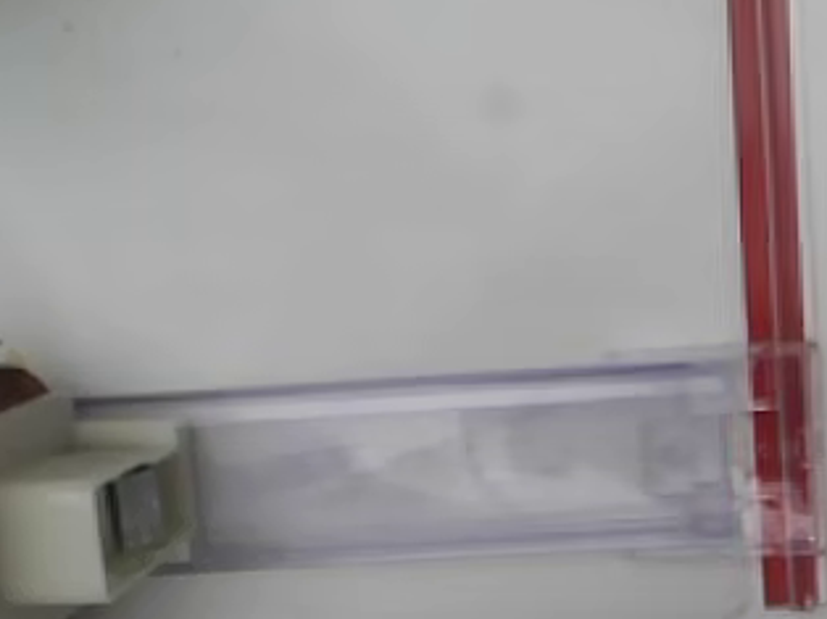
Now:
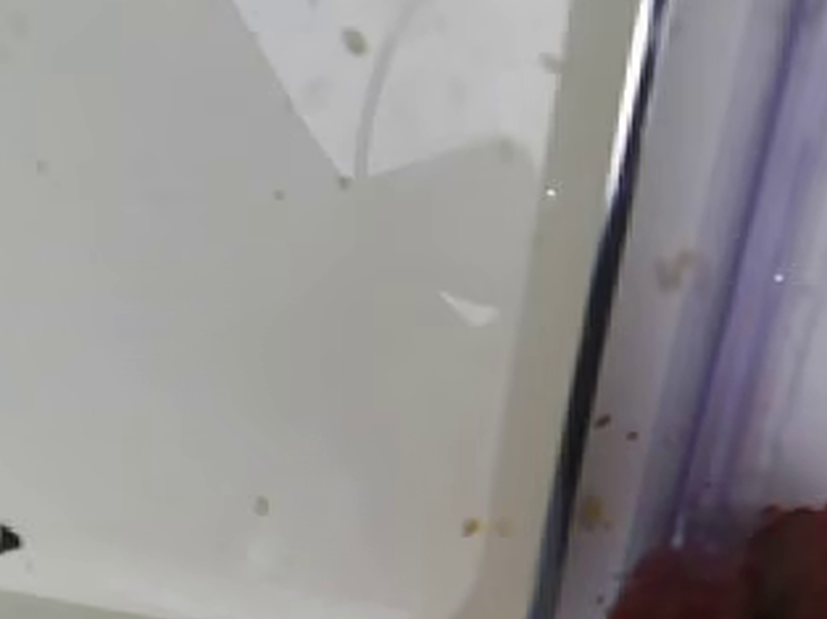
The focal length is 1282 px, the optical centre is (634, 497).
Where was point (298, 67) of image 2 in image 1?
out of view
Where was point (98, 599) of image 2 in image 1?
out of view
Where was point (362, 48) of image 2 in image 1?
out of view
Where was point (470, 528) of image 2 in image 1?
out of view
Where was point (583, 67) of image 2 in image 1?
out of view
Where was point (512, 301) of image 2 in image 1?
out of view
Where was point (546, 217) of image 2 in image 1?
out of view
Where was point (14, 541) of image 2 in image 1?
out of view
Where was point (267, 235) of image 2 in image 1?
out of view
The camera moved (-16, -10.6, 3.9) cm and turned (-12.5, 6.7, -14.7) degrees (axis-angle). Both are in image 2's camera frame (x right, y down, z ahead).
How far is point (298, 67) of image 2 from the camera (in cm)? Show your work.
Same point in image 1: out of view, so can't triangulate
Estimated depth ≈ 14.8 cm
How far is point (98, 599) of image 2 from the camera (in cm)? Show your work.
Same point in image 1: out of view, so can't triangulate
Estimated depth ≈ 18.2 cm
